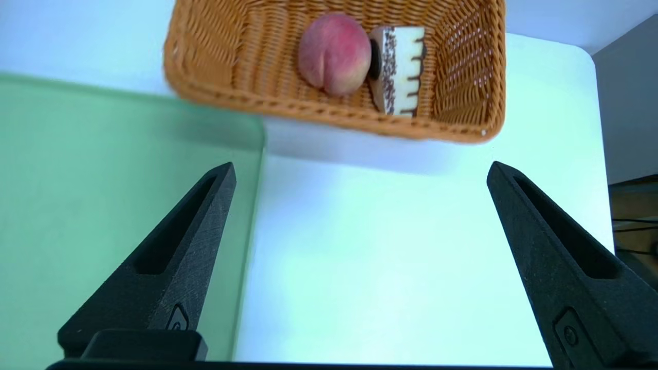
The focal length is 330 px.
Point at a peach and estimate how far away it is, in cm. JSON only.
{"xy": [334, 45], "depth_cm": 30.4}
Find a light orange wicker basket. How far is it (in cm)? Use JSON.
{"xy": [234, 37], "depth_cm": 35.8}
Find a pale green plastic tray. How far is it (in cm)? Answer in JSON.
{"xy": [108, 152], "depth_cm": 32.5}
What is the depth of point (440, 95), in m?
0.37
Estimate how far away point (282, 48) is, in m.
0.37
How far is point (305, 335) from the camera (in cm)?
31.2
